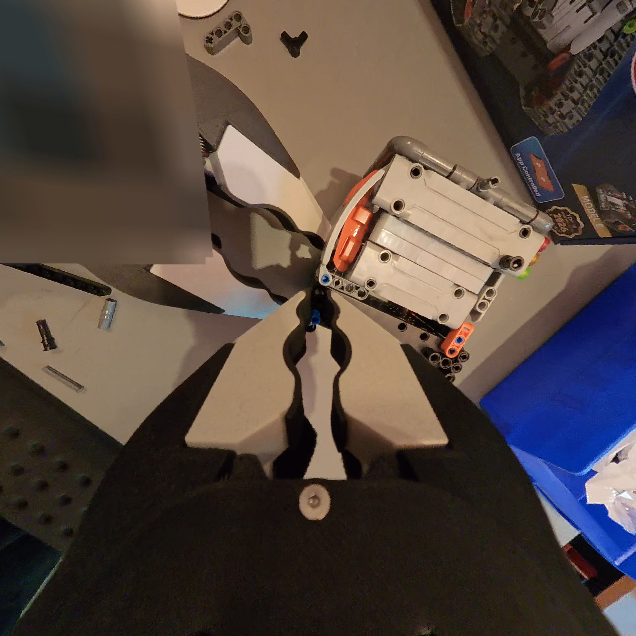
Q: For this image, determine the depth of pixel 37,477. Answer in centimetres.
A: 21.3cm.
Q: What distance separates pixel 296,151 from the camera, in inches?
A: 8.1in.
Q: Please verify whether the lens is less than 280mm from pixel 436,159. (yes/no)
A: Yes.
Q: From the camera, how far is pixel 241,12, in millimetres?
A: 184mm.
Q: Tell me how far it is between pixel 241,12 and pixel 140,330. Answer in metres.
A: 0.242m.
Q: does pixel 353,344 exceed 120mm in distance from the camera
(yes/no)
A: No.
